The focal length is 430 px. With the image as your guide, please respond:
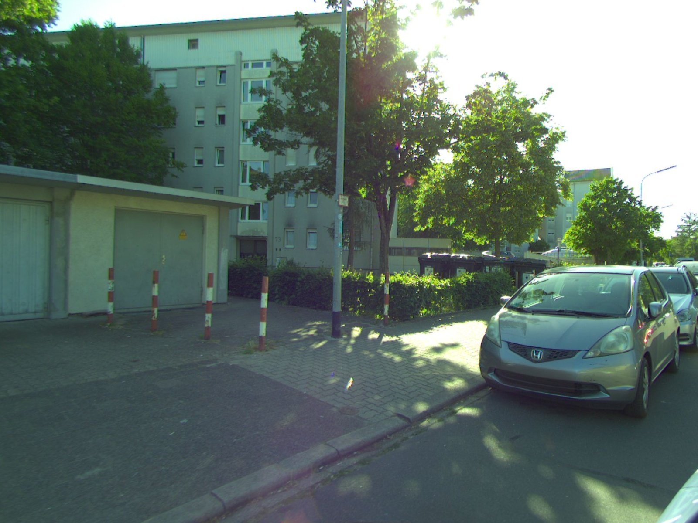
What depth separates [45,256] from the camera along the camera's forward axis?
890 cm

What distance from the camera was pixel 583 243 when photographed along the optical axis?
3377 centimetres

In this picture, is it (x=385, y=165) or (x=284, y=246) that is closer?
(x=385, y=165)

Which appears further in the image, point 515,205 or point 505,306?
point 515,205

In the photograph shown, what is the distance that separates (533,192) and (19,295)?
65.0 ft

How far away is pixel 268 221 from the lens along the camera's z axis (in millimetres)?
28771

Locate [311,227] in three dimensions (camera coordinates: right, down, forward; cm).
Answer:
(-243, -214, 2852)

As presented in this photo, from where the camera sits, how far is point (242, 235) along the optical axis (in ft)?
92.3

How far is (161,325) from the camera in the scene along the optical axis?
826 centimetres

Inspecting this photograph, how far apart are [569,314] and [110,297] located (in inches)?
311

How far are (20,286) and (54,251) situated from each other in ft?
2.82

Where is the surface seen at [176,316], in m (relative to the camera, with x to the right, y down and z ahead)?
(-3.71, 1.13, 9.48)

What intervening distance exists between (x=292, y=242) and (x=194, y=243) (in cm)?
1777

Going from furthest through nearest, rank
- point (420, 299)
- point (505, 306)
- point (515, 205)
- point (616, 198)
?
point (616, 198) → point (515, 205) → point (420, 299) → point (505, 306)

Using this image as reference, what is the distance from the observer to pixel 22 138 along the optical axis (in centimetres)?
1900

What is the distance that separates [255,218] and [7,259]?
2400 centimetres

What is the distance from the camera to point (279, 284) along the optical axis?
40.5 feet

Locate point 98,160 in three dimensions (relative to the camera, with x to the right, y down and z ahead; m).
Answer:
(-15.64, -6.09, 27.60)

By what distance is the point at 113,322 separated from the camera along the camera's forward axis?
28.0 feet

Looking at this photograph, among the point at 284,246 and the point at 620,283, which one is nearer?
the point at 620,283

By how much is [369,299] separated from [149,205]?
5.52 metres

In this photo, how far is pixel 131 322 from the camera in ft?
28.0

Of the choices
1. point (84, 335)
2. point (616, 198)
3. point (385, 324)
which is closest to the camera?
point (84, 335)
